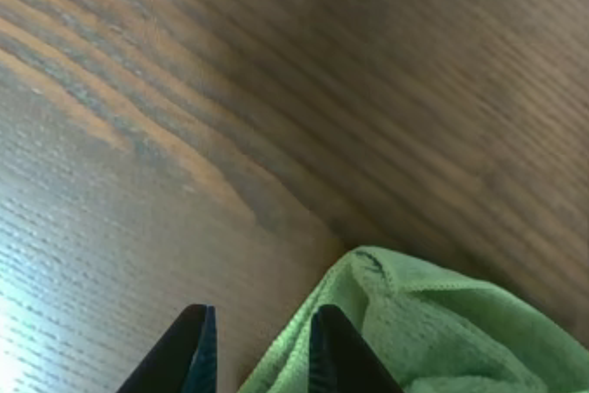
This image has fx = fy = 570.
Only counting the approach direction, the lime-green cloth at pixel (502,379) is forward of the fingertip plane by 106 millimetres.
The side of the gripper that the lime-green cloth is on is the right.
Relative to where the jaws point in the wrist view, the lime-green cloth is 136 millimetres down.
